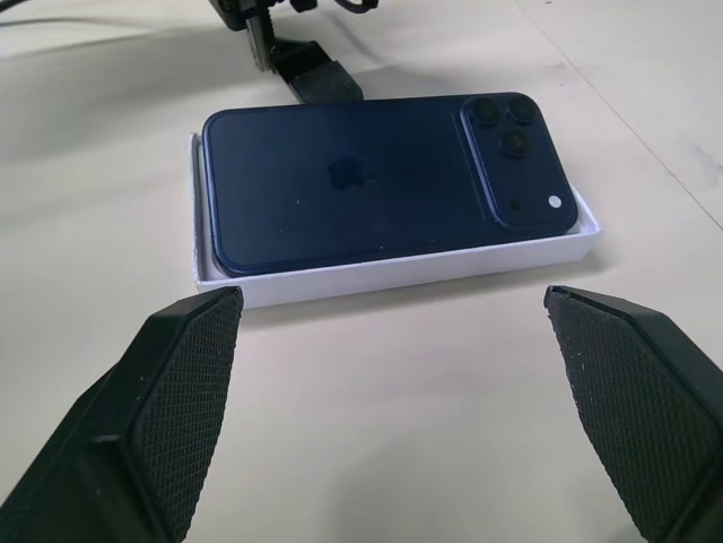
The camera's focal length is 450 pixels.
range the white box at (397, 275) to the spot at pixel (459, 160): 2.5 in.
line length the phone at (377, 181) to the spot at pixel (450, 183): 1.3 in.
range the spot at pixel (104, 143) to the spot at pixel (632, 375): 10.1 in.
more distant of the white box at (397, 275) / the spot at pixel (104, 143): The spot at pixel (104, 143).
Distance (the spot at pixel (271, 37), the spot at pixel (128, 369)): 9.0 in.
the phone at (377, 181) depth estimate: 7.8 in.
